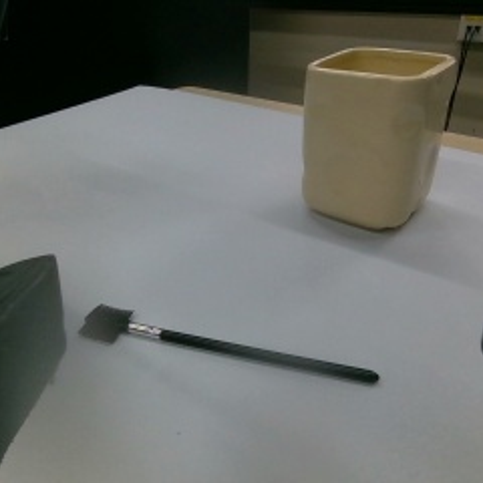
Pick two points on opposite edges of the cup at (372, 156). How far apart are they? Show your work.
Physical size ~ 13.5 cm
Opposite edges: (366, 226), (382, 49)
Size in pixels = sqrt((382 - 366)**2 + (226 - 49)**2) = 178 px
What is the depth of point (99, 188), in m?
0.41
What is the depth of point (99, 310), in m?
0.26
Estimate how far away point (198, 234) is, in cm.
33.1
